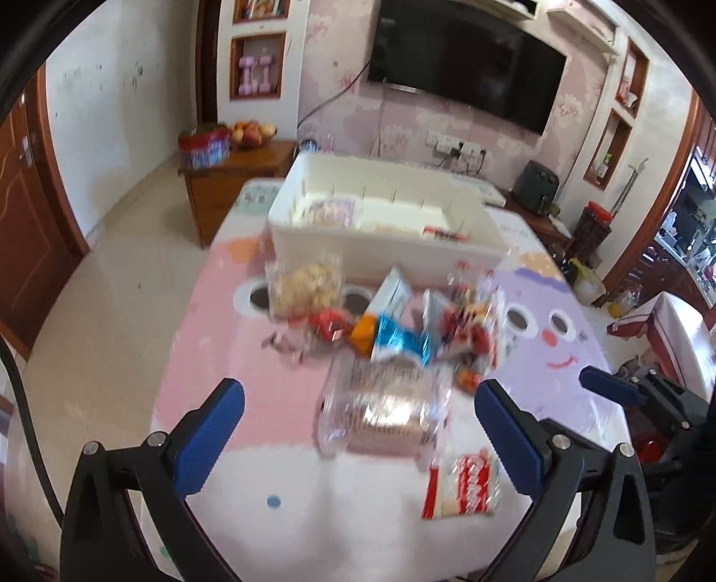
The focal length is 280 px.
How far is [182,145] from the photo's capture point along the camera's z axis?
858 mm

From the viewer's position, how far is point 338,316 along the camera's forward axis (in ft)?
0.94

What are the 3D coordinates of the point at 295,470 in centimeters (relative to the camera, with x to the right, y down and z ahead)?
(-5.5, 15.0, 21.2)

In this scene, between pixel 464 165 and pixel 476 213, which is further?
pixel 464 165

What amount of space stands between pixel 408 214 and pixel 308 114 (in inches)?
47.89

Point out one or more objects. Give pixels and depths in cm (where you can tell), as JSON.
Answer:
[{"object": "white divided bin", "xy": [385, 250], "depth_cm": 31.7}, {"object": "wooden cabinet", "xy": [232, 174], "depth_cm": 101.7}, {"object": "TV", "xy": [465, 67]}, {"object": "blue foil packet", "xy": [397, 340], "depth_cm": 26.8}, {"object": "red-and-white packet", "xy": [465, 487], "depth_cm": 20.6}]

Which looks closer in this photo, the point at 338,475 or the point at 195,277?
the point at 338,475

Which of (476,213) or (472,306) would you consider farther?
(476,213)

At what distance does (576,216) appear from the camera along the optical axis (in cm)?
145.7

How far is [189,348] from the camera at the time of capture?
0.27 metres

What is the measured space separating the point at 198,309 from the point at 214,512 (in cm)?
23.9

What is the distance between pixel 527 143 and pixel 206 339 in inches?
75.38

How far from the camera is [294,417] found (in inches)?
9.64

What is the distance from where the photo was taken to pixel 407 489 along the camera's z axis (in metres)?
0.21

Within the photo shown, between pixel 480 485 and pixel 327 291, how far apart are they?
0.27m

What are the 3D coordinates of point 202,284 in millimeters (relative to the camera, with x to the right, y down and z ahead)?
(-208, -25, 333)

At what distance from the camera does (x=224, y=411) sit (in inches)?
3.47

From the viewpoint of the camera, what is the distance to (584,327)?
1.234 ft
